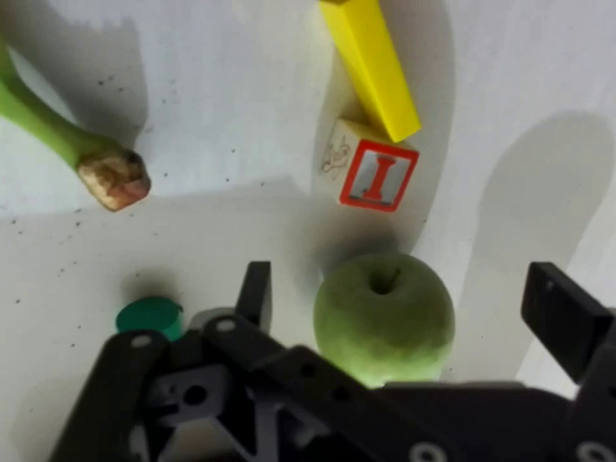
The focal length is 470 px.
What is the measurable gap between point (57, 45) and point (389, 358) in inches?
7.15

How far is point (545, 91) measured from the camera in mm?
242

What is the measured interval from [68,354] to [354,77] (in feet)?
0.642

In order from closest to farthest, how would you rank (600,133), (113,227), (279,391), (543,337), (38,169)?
(279,391) → (543,337) → (38,169) → (113,227) → (600,133)

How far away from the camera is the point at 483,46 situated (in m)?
0.220

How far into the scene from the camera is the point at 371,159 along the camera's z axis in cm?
20.1

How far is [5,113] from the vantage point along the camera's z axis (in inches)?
6.35

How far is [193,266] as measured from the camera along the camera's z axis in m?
0.235

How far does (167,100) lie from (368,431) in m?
0.162

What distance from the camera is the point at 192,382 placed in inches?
4.43

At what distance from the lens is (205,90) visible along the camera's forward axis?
0.196 meters

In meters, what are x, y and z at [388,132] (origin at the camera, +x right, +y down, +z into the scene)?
(0.034, -0.042, 0.198)

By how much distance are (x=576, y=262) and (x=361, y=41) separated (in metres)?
0.228

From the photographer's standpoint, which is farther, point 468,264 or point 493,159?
point 468,264

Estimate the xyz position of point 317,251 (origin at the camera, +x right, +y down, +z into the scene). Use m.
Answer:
(0.005, 0.011, 0.251)

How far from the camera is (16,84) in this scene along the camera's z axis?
0.523ft

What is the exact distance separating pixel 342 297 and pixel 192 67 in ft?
0.393

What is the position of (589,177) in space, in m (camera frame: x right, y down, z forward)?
(0.166, -0.032, 0.279)

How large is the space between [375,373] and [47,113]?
0.167 meters

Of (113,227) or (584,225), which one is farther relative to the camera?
(584,225)

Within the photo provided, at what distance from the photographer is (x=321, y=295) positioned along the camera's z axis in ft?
0.769

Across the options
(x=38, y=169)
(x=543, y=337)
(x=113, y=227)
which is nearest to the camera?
(x=543, y=337)

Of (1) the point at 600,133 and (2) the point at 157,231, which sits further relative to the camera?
(1) the point at 600,133
